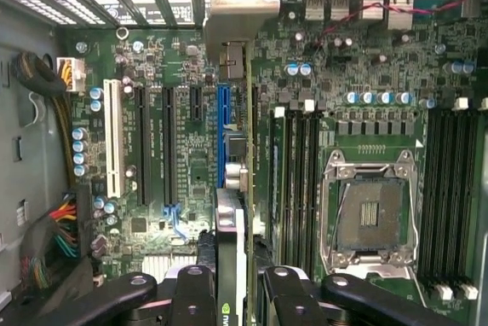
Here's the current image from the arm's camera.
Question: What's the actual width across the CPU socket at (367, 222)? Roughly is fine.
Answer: about 0.07 metres

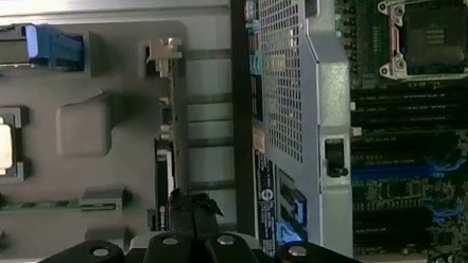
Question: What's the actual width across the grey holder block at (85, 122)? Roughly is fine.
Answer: about 0.03 metres

